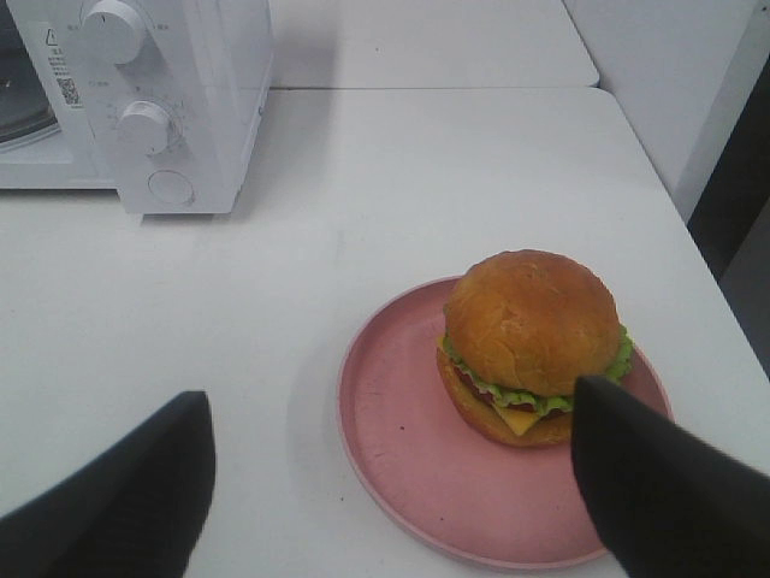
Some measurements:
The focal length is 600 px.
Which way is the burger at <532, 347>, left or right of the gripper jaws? Right.
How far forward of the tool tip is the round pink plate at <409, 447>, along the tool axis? 22.3 cm.
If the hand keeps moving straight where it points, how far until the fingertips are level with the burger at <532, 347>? 19.9 cm.
